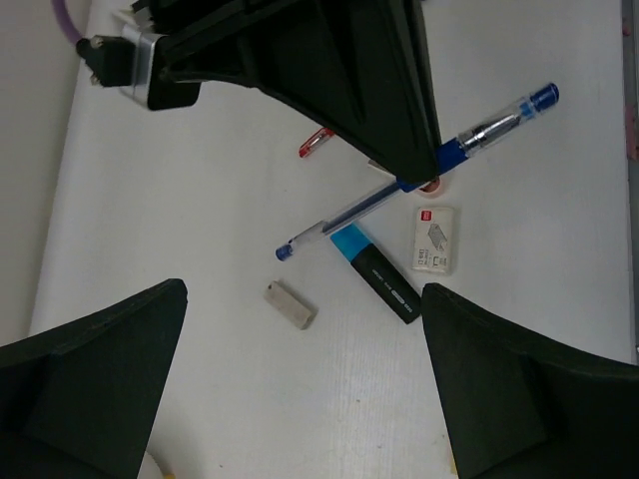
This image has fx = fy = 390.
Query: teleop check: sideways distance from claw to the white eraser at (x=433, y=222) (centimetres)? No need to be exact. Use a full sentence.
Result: Centering the tool tip on the white eraser at (x=433, y=222) calls for a sideways translation of 10 centimetres to the right.
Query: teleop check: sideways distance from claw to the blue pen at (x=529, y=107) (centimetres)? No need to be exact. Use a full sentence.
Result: Centering the tool tip on the blue pen at (x=529, y=107) calls for a sideways translation of 8 centimetres to the right.
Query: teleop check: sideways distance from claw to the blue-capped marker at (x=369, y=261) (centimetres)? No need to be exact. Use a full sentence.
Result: Centering the tool tip on the blue-capped marker at (x=369, y=261) calls for a sideways translation of 5 centimetres to the right.
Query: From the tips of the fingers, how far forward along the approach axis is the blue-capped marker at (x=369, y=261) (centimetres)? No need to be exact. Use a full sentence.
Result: Measured along the approach axis, the fingertips are short of the blue-capped marker at (x=369, y=261) by 12 centimetres.
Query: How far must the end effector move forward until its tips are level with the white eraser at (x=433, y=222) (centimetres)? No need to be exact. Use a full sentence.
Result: Along the gripper's pointing direction, the white eraser at (x=433, y=222) lies ahead of the fingertips by 14 centimetres.
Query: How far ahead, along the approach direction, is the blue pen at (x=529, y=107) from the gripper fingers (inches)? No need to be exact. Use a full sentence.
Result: The approach depth from the fingertips to the blue pen at (x=529, y=107) is about 2 inches.
